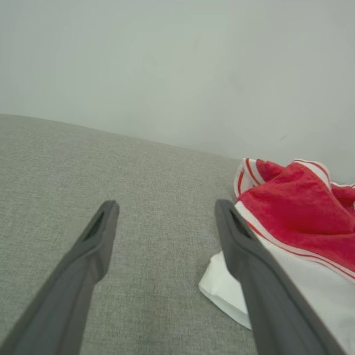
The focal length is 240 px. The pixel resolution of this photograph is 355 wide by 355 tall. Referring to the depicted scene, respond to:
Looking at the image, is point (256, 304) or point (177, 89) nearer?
point (256, 304)

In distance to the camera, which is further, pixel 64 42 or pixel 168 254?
pixel 64 42

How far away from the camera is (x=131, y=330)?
0.448ft

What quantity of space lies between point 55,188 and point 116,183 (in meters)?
0.056

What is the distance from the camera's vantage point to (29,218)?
180 mm

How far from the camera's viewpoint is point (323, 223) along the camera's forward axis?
19.9cm

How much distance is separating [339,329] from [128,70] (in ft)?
1.621

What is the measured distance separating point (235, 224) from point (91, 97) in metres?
0.506

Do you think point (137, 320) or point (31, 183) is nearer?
point (137, 320)

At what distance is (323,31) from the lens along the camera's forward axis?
0.463 metres

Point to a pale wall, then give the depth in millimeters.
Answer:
(161, 64), 479 millimeters

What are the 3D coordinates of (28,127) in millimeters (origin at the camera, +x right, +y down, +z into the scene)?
(-199, -66, 308)

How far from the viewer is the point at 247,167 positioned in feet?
0.816

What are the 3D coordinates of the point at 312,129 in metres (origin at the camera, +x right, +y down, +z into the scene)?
(0.317, -0.112, 0.589)

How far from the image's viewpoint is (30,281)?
5.62 inches

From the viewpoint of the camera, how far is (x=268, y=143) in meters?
0.603

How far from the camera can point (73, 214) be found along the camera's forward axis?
0.192 m

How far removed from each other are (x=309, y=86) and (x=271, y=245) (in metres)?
0.463
